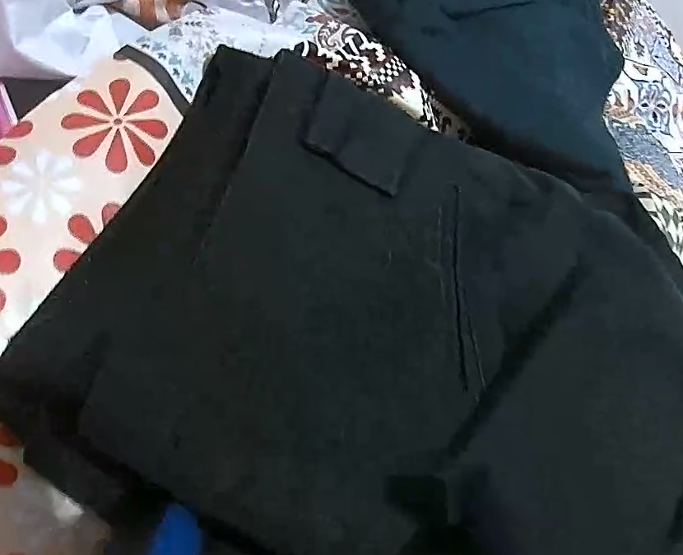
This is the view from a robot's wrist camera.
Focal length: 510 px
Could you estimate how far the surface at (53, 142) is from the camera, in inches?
6.1 inches
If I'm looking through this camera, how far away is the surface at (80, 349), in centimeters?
11.9 centimeters
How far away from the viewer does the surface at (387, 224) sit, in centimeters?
17.7 centimeters
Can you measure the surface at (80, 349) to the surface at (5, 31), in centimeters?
20.1 centimeters
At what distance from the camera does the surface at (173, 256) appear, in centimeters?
14.6 centimeters
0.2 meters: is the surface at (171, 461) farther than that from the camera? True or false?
false
